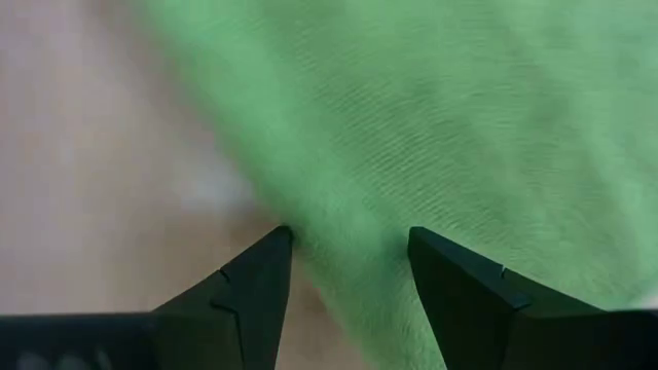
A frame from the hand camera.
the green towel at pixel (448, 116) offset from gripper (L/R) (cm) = 3.3 to the right
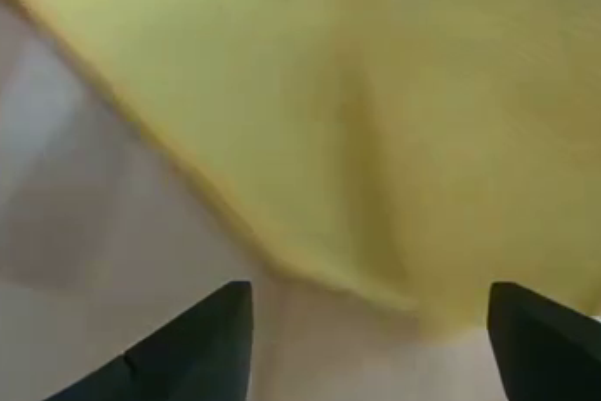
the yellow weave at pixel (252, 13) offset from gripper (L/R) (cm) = 4.4 to the left
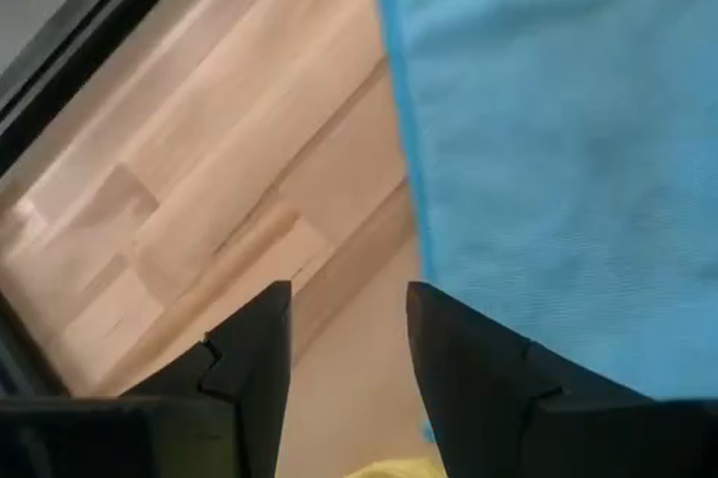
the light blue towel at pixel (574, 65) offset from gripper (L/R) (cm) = 11.2 to the right
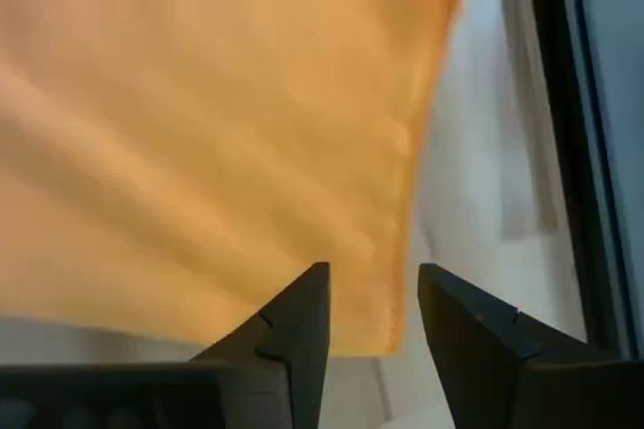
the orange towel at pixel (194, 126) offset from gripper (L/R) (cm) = 7.2 to the left
